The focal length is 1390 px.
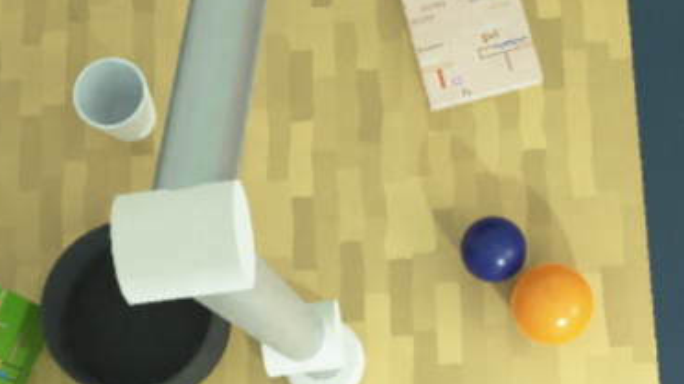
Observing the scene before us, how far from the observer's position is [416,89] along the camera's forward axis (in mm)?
1460

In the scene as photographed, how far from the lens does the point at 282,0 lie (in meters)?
1.500

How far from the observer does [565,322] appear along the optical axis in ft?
4.322

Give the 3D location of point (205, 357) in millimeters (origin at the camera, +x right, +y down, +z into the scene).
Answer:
(-131, 159, 1345)

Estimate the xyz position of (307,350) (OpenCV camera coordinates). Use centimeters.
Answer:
(-2.8, 13.1, 116.0)

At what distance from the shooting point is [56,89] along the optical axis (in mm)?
1503

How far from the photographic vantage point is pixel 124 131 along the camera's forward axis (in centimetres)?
142.1

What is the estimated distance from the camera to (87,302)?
1439mm

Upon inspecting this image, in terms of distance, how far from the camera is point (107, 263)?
1.446 metres

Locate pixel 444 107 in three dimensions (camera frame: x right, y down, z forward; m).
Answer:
(0.106, -0.088, 1.451)

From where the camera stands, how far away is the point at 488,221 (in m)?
1.360

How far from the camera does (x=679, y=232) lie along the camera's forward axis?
2.064m
